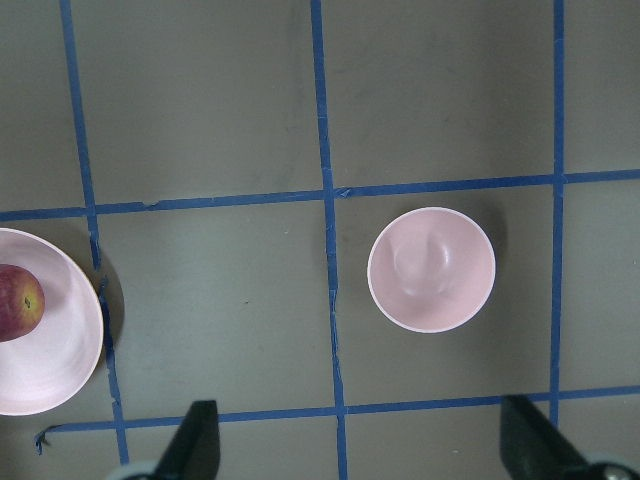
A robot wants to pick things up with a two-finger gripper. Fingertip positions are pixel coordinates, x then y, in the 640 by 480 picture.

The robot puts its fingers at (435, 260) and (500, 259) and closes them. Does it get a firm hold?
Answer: Yes

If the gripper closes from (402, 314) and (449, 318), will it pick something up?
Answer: No

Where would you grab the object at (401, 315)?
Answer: [[437, 249], [473, 211]]

